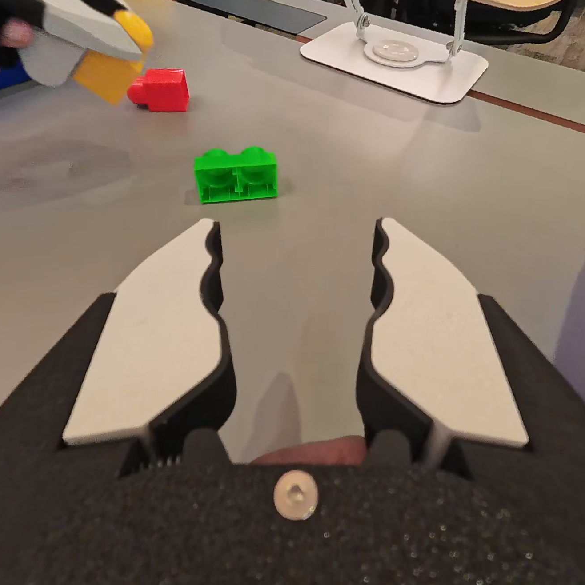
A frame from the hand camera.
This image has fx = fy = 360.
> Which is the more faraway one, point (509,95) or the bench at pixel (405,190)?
point (509,95)
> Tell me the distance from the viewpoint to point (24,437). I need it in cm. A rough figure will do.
6 centimetres
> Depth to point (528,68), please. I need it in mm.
447 millimetres
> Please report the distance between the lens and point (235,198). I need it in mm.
288 millimetres
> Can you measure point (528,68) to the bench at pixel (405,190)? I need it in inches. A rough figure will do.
14 inches
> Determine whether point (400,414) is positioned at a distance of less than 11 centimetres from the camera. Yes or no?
yes
